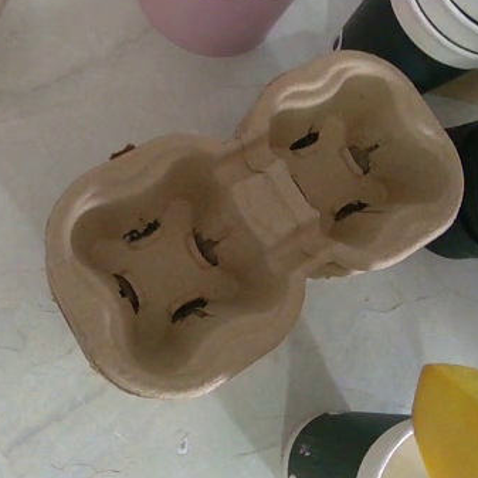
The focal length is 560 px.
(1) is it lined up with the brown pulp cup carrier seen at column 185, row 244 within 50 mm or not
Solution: no
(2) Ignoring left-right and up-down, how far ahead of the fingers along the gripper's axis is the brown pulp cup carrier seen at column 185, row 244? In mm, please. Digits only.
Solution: 182
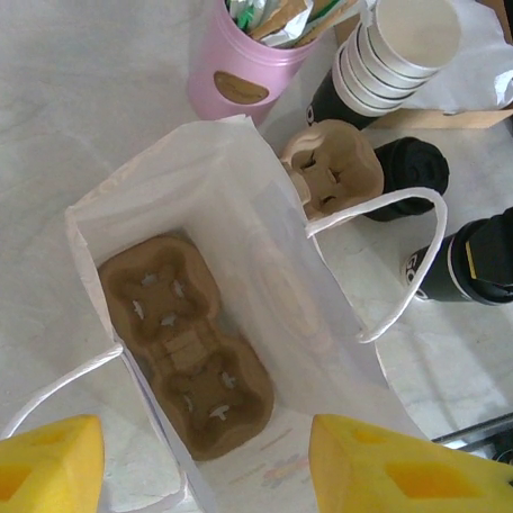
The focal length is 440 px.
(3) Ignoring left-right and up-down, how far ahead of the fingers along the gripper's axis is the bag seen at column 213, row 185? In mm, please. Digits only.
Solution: 247
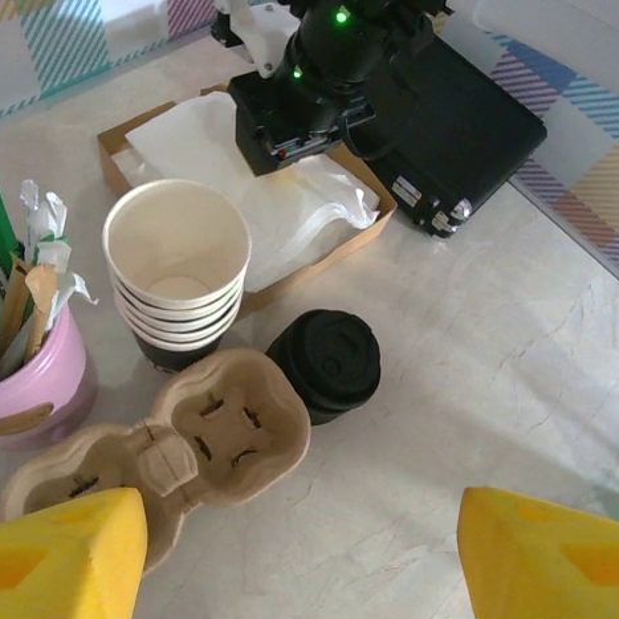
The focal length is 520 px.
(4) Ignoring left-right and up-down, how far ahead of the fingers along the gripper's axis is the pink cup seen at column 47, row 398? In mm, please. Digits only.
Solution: 211
